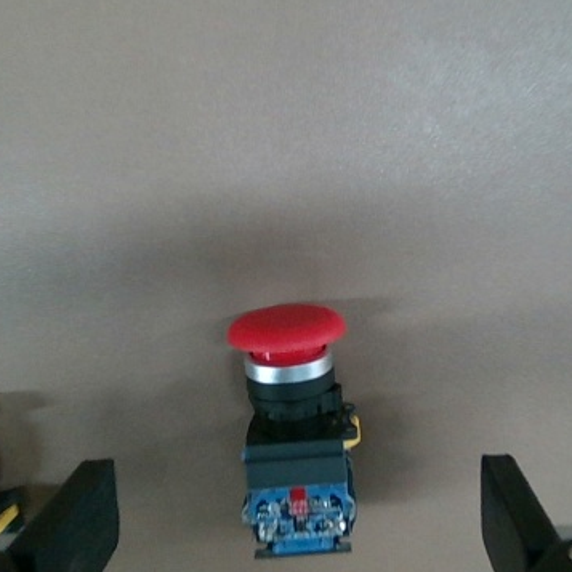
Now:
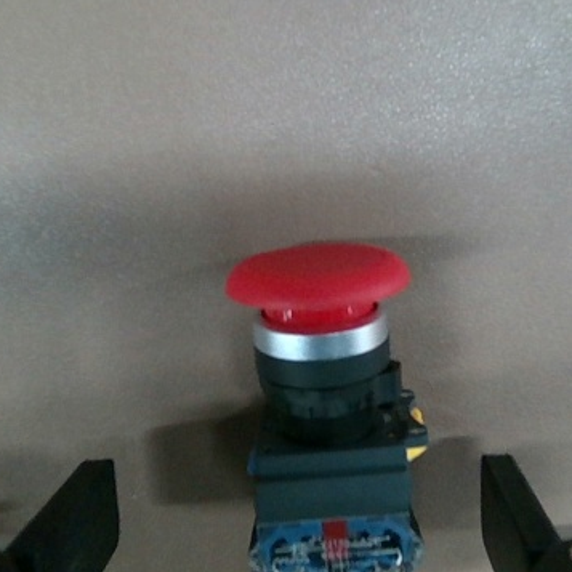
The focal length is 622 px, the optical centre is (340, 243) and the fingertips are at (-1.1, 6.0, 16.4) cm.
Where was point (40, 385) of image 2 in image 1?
[102, 401]
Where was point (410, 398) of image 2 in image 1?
[350, 408]
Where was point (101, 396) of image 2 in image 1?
[143, 408]
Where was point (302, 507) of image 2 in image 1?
[276, 479]
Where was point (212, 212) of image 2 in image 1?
[212, 262]
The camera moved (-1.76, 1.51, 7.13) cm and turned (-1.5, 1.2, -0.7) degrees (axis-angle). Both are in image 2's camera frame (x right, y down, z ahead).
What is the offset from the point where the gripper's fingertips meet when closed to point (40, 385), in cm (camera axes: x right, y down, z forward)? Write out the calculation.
Same point in image 1: (102, 401)
Lens distortion: small
Corrected for the turn = (102, 401) rotated by (1.5, -1.2, 0.7) degrees = (87, 382)
Shift in x = 87 - 40 = 47 px
Pixels from centre = 87 - 340 = -253 px
Depth = (focal length * move right - pixels from centre * move ahead) / shift = (622 * (-1.76) - (-253) * 7.13) / 47 = (-1094.72 - (-1803.89)) / 47 = 709.17 / 47 = 15.1 cm
Right of the camera = (x - centre x) * depth / focal length = (40 - 340) * 15.1 / 622 = -7.3 cm
Down from the camera = (y - centre y) * depth / focal length = (385 - 243) * 15.1 / 622 = 3.4 cm
Offset = (right, down, depth) - fingertips = (-7.3, 3.4, 15.1) - (-1.1, 6.0, 16.4) = (-6.2, -2.6, -1.3) cm
Between the fingers? no
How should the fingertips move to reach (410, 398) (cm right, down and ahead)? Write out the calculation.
Same point in image 1: (350, 408)
Lens distortion: small
Corrected for the turn = (350, 408) rotated by (1.5, -1.2, 0.7) degrees = (335, 391)
Shift in x = 335 - 410 = -75 px
Pixels from centre = 335 - 340 = -5 px
Depth = (focal length * move right - pixels from centre * move ahead) / shift = (622 * (-1.76) - (-5) * 7.13) / (-75) = (-1094.72 - (-35.65)) / (-75) = -1059.07 / (-75) = 14.1 cm
Right of the camera = (x - centre x) * depth / focal length = (410 - 340) * 14.1 / 622 = 1.6 cm
Down from the camera = (y - centre y) * depth / focal length = (398 - 243) * 14.1 / 622 = 3.5 cm
Offset = (right, down, depth) - fingertips = (1.6, 3.5, 14.1) - (-1.1, 6.0, 16.4) = (2.7, -2.5, -2.3) cm
Between the fingers? no
